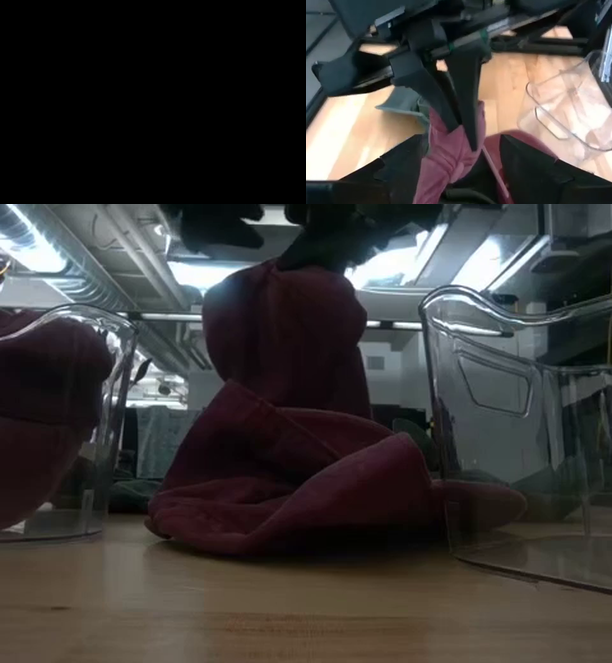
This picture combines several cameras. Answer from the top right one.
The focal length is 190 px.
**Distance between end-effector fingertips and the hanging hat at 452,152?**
1.6 in

